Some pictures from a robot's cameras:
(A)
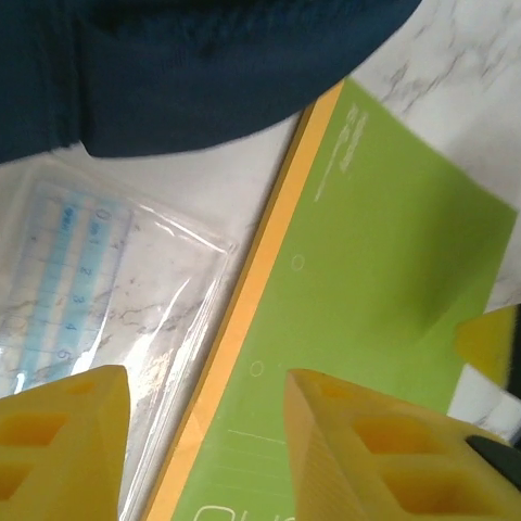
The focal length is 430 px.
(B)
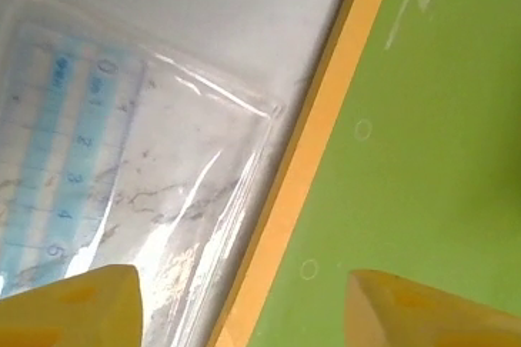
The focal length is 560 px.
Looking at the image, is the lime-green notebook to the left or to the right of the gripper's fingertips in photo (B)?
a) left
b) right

b) right

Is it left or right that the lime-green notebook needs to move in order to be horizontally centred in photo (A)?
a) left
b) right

a) left

